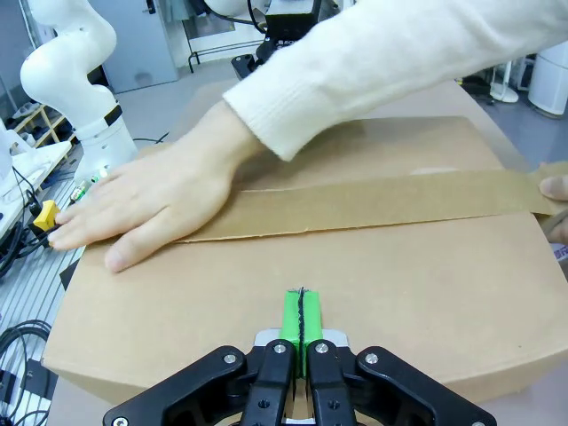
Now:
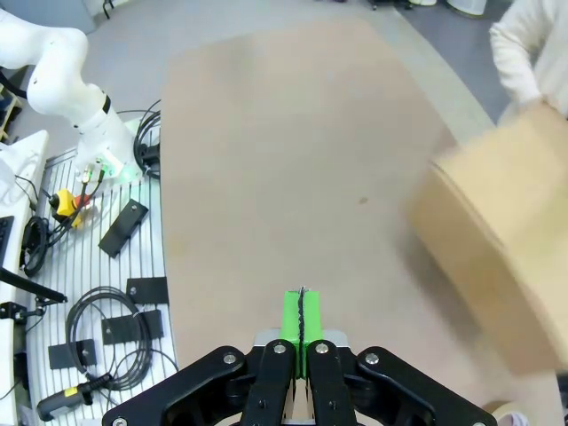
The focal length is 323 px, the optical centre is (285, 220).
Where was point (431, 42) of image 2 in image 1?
[511, 139]
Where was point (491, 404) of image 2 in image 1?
out of view
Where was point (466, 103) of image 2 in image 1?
hidden
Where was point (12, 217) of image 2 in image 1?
[2, 215]
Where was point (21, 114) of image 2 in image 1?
hidden
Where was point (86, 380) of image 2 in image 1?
out of view
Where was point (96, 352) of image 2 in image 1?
[13, 390]
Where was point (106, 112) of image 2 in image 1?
[110, 123]
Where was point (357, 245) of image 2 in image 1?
hidden
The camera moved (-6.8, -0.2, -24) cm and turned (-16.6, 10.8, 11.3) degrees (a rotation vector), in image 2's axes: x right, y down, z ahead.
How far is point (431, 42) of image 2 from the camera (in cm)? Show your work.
Match in image 1: (511, 139)
Lens distortion: too large to triangulate
Estimated depth ~ 209.1 cm
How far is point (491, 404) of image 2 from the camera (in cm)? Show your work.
Match in image 1: out of view, so can't triangulate
Estimated depth ~ 36.6 cm
